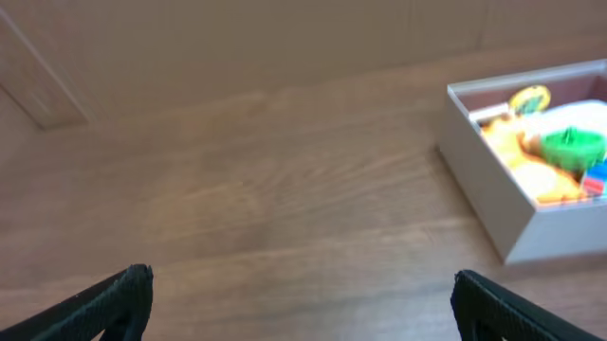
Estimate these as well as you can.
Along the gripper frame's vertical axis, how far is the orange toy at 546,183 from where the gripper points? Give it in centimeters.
down 6.5

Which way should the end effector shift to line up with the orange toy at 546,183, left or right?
right

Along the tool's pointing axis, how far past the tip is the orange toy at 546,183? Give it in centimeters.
18.4

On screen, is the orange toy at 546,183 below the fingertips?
no

